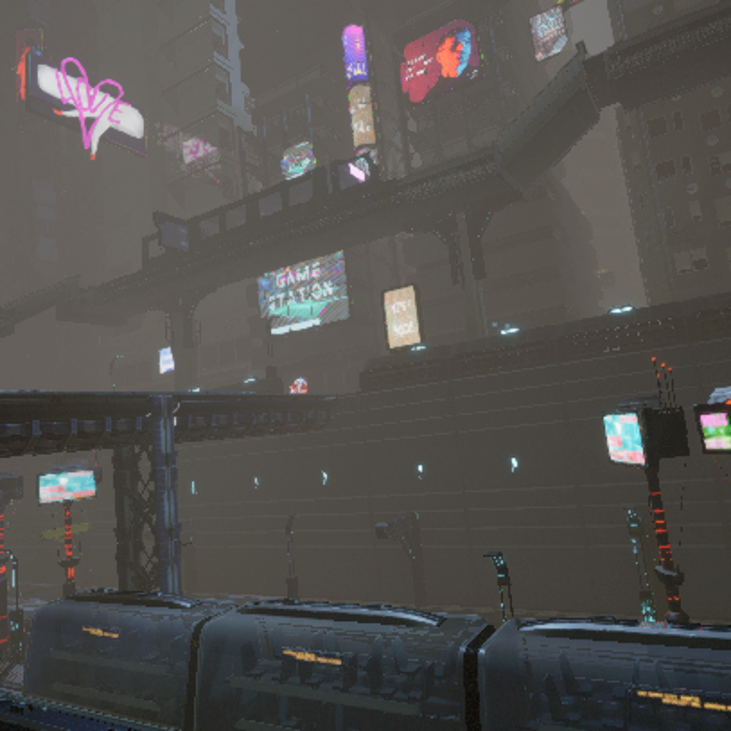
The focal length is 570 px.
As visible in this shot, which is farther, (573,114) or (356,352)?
(356,352)

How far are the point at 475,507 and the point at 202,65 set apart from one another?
6086cm

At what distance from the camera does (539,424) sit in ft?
94.5

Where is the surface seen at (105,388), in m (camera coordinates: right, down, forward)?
(-34.78, 2.98, 78.95)

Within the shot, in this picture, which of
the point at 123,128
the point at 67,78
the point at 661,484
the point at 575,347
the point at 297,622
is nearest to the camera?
the point at 661,484

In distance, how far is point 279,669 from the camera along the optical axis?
55.0ft

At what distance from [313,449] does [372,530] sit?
244 inches

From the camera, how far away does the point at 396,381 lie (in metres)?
34.1

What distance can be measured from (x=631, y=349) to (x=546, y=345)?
402cm

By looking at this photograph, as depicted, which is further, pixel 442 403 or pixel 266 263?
pixel 266 263

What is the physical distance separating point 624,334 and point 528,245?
1471cm

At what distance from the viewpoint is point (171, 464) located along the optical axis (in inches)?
977

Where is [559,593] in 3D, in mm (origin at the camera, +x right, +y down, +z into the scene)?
(9569, 11141, 28193)

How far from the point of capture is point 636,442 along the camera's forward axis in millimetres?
14755

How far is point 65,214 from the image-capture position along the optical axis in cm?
8009

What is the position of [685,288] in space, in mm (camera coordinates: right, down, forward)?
(19569, -4756, 34120)

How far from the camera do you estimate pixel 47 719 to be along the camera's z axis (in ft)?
33.8

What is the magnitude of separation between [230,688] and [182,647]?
1.92m

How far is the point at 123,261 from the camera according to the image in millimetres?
72487

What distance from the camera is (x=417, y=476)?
107ft

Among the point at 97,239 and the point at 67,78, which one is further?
the point at 97,239

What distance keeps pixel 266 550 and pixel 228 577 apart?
426 centimetres

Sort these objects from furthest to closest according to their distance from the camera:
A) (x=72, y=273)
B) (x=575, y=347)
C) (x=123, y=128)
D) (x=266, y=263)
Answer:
(x=72, y=273), (x=123, y=128), (x=266, y=263), (x=575, y=347)
